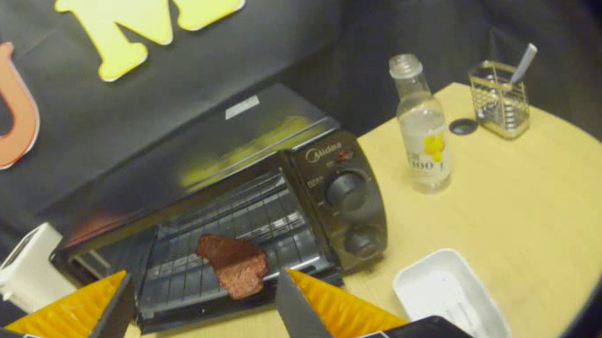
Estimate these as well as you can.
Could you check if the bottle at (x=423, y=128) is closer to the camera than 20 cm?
no
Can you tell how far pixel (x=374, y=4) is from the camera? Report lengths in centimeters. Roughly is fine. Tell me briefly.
The z-distance from the camera to pixel (x=374, y=4) is 58 cm.
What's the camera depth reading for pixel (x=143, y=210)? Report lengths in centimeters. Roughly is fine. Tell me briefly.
Pixel (x=143, y=210) has a depth from the camera of 23 cm.
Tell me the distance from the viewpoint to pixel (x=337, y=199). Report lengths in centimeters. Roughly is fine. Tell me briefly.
The depth of pixel (x=337, y=199) is 27 cm.
